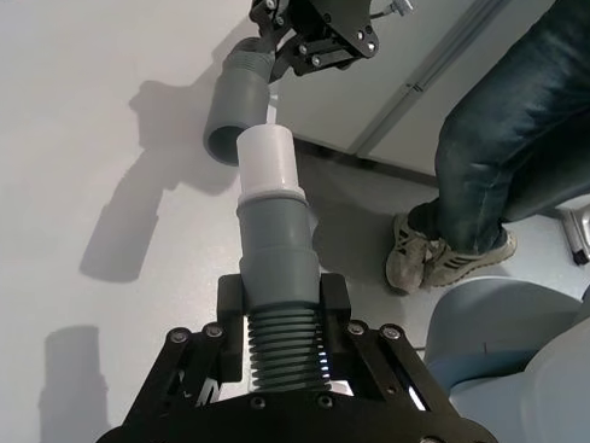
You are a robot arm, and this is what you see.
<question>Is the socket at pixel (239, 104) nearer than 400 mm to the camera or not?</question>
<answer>yes</answer>
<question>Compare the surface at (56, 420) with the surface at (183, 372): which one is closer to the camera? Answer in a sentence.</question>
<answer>It looks like the surface at (183, 372) is nearer.</answer>
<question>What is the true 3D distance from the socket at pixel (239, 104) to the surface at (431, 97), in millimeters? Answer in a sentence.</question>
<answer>It comes to 1206 mm.</answer>
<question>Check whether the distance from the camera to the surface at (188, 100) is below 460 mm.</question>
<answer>yes</answer>
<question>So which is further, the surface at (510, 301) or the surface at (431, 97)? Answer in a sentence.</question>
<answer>The surface at (431, 97) is more distant.</answer>
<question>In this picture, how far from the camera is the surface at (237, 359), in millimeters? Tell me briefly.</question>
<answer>Depth: 153 mm.</answer>
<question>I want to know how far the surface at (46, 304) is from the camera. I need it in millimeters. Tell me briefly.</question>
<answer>236 mm from the camera.</answer>
